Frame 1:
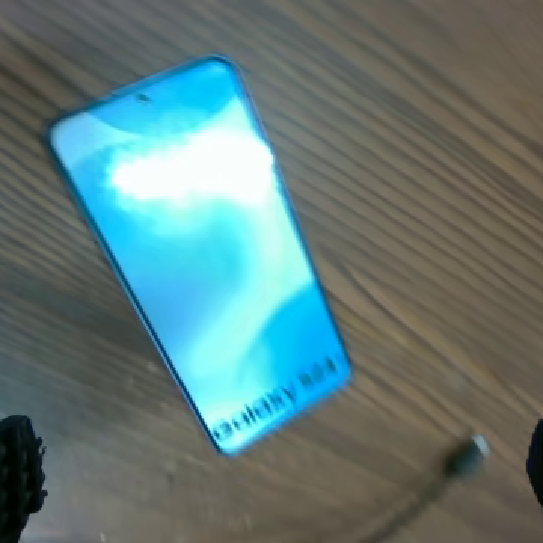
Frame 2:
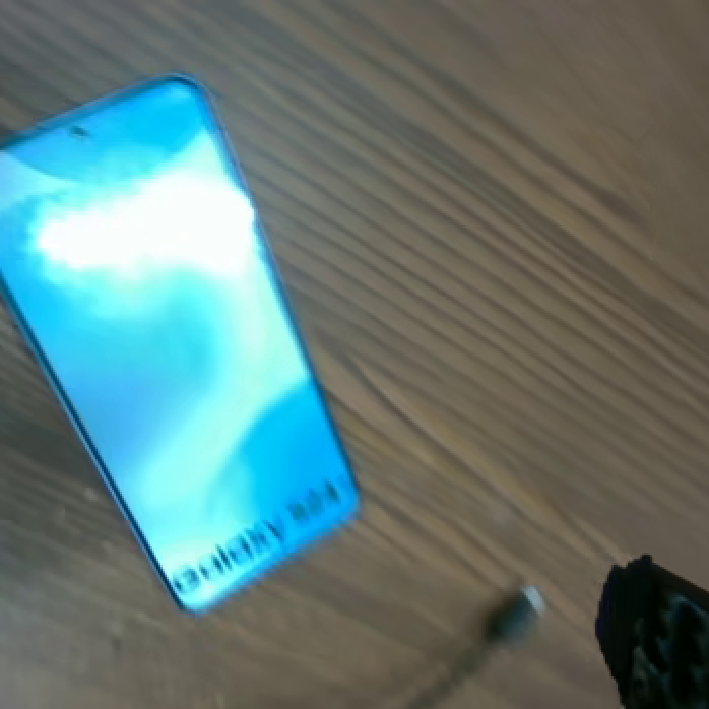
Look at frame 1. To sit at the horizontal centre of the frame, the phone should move right.
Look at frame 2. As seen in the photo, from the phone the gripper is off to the right.
